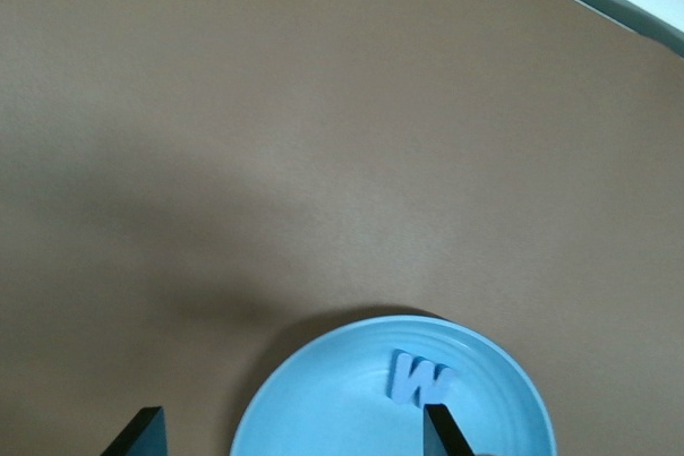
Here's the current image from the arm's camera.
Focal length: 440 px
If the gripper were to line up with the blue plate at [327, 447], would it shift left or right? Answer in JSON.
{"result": "right"}
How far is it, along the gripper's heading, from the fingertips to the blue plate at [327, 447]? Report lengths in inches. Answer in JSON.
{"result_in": 4}
